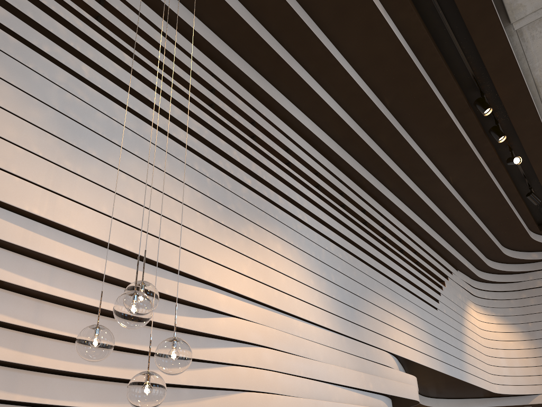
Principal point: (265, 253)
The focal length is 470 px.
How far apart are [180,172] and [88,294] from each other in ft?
3.99

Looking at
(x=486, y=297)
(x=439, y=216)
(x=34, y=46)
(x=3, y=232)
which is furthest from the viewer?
(x=486, y=297)

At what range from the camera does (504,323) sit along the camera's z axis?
32.3 feet

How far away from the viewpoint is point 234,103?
15.0 feet

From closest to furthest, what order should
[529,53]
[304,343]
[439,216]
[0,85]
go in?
[0,85] < [304,343] < [529,53] < [439,216]

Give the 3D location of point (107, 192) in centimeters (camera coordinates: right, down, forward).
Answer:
(-99, -39, 293)

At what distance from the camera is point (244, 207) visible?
407 centimetres

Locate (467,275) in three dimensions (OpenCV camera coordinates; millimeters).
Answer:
(4202, 443, 9731)

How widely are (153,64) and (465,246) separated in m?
7.14

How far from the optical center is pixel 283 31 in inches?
184

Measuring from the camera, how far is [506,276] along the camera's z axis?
10177 millimetres

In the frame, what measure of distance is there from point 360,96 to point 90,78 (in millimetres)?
3397

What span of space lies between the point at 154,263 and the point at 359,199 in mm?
3908

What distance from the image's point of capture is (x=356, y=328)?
5114mm

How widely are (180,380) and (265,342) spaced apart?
828 millimetres

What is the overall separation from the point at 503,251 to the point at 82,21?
9050 mm

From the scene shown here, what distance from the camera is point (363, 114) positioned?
19.0 ft

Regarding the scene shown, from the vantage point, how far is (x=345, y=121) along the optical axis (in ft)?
18.5

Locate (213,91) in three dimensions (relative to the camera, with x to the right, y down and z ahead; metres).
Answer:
(-0.49, -1.52, 4.36)

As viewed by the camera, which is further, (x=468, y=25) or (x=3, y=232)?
(x=468, y=25)

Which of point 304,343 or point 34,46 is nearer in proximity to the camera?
point 34,46

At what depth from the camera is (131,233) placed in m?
2.98

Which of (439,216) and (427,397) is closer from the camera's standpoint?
(439,216)
